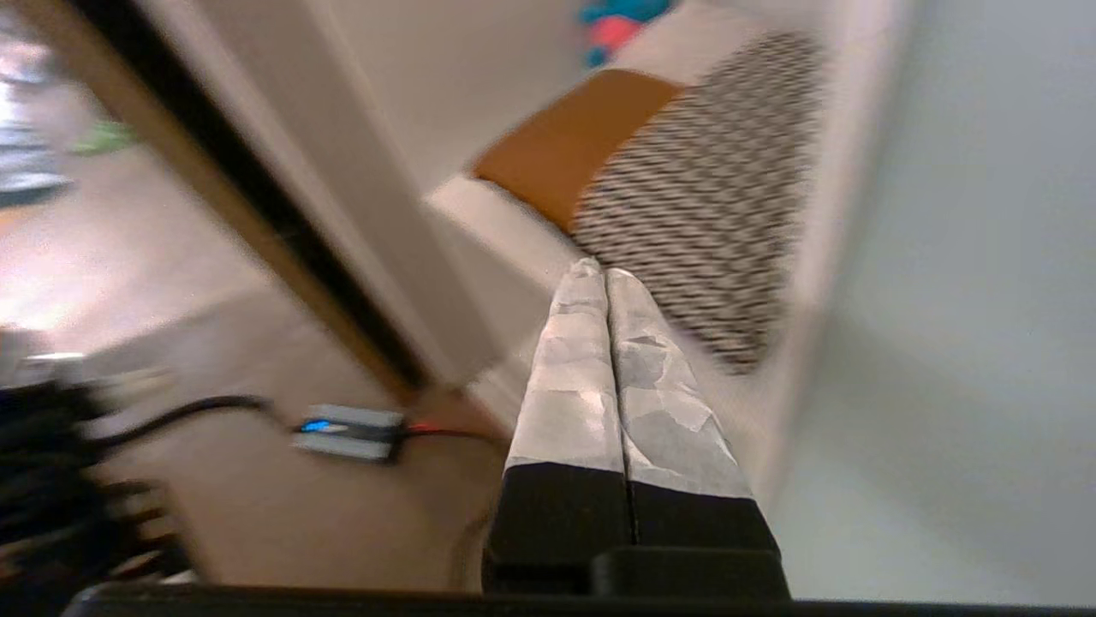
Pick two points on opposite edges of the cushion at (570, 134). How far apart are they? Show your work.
True span ≈ 20.8 cm
Edge pixels: (520, 199), (621, 70)
Apparent span = √((621 - 520)² + (199 - 70)²) = 164 px
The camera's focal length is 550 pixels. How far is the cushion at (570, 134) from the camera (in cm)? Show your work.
Depth = focal length · true span / apparent span = 550 · 20.8 / 164 = 69.8 cm
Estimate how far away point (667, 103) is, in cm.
63.3
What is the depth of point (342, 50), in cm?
68.1
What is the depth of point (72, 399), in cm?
55.3
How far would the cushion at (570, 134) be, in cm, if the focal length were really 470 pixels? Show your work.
Depth = focal length · true span / apparent span = 470 · 20.8 / 164 = 59.6 cm
